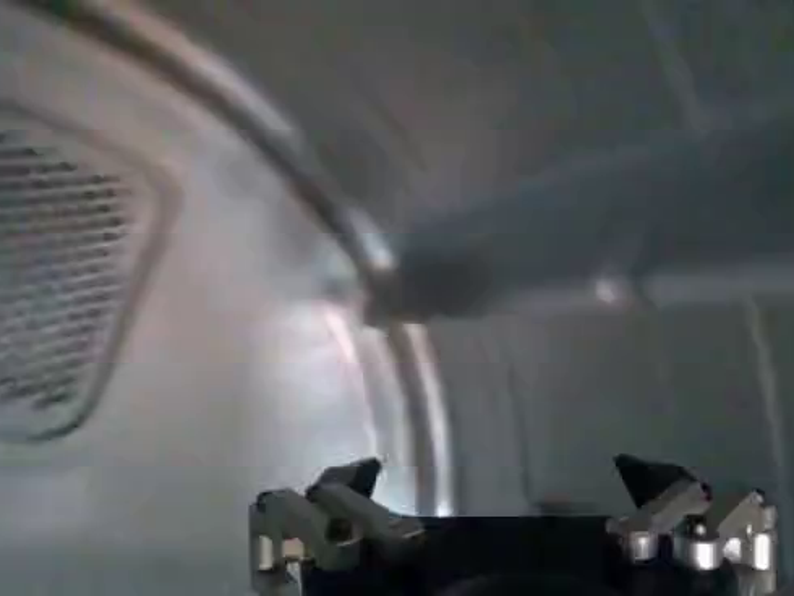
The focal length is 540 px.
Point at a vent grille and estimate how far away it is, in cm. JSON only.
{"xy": [29, 276], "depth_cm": 25.7}
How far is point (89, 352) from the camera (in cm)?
27.4
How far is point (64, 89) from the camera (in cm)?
25.6
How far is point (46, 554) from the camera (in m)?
0.267
